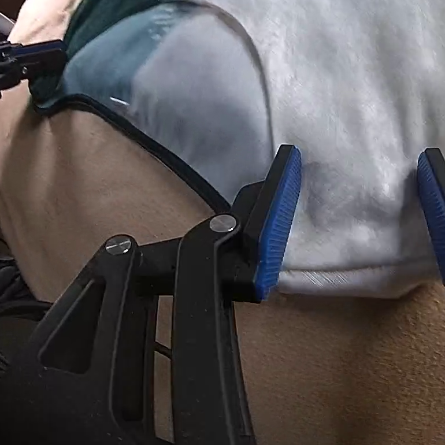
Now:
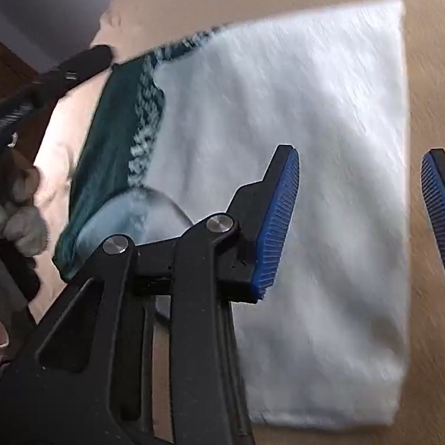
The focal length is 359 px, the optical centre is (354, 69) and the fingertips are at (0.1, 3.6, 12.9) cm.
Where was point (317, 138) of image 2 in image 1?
out of view
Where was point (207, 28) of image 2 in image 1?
out of view
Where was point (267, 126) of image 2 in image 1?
out of view
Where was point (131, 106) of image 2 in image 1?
out of view
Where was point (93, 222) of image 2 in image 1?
[97, 40]
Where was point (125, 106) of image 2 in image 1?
out of view
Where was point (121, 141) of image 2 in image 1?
out of view
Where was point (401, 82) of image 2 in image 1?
out of view
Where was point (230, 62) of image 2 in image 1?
out of view
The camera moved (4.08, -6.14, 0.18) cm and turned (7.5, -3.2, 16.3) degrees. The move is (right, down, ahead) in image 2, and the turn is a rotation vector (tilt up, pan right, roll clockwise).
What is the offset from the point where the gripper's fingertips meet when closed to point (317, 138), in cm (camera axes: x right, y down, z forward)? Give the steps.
Match in image 1: out of view, so can't triangulate
Estimated depth ≈ 18.1 cm
Right of the camera = (x - centre x) × depth / focal length = (317 - 354) × 18.1 / 359 = -1.9 cm
Down from the camera = (y - centre y) × depth / focal length = (138 - 69) × 18.1 / 359 = 3.5 cm
From the fingertips = (right, down, depth) - fingertips = (-1.9, 3.5, 18.1) - (0.1, 3.6, 12.9) = (-2.0, -0.1, 5.2) cm
Would the fingertips close on that exact spot? no
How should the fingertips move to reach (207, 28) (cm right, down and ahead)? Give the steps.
Match in image 1: out of view, so can't triangulate
Estimated depth ≈ 29.9 cm
Right of the camera ≈ -13.1 cm
Down from the camera ≈ -3.6 cm
From the fingertips = (right, down, depth) - fingertips = (-13.1, -3.6, 29.9) - (0.1, 3.6, 12.9) = (-13.2, -7.2, 17.0) cm
Would the fingertips close on that exact spot? no
